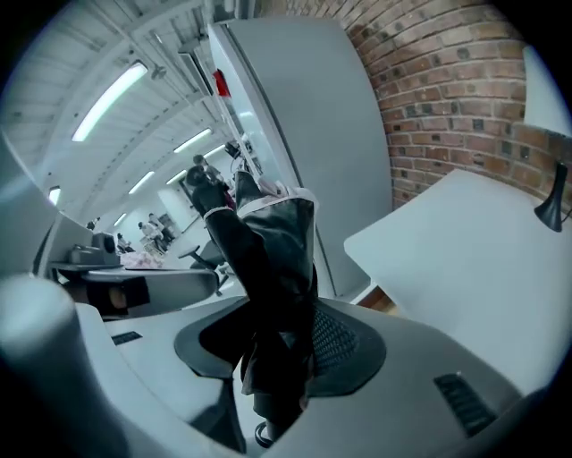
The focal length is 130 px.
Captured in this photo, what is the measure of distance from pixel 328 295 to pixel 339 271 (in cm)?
19.7

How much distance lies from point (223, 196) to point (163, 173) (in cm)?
411.6

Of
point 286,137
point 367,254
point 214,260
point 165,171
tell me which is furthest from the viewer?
point 165,171

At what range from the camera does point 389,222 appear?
0.820 ft

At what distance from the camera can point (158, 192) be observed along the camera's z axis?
353.7 centimetres

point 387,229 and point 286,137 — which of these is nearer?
point 387,229

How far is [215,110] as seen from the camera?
2.529 m

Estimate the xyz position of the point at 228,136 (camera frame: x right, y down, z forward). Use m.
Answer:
(-1.653, -2.830, 3.460)

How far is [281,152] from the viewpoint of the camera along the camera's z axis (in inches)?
15.61

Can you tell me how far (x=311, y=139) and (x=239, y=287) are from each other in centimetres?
138.2

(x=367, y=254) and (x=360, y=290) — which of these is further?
(x=360, y=290)

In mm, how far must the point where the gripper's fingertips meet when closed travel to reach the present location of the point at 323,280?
675

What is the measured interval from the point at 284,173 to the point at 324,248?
14.76 inches

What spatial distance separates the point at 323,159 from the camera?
0.443 m

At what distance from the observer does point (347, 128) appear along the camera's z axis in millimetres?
411

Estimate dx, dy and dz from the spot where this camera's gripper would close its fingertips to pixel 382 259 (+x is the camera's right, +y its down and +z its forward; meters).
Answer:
(0.174, -0.002, 0.088)

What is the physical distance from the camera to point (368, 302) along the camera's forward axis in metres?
0.310

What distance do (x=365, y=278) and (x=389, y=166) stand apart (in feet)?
2.339

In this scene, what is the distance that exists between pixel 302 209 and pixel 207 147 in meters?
4.738

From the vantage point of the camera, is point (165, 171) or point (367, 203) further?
point (165, 171)

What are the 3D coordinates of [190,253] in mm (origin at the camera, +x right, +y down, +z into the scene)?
(-735, 192, 950)

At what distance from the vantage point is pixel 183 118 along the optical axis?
2122 mm

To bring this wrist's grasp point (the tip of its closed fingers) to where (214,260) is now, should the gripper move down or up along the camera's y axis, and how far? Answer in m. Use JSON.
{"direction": "down", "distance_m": 0.212}

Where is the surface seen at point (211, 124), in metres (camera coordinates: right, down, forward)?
(-2.081, -3.055, 3.077)

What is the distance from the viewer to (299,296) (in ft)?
0.299

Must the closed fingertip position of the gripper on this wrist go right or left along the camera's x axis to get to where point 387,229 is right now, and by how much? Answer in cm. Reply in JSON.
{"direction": "right", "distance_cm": 22.2}

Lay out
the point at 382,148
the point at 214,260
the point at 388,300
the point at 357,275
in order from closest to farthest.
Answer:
the point at 388,300, the point at 382,148, the point at 357,275, the point at 214,260
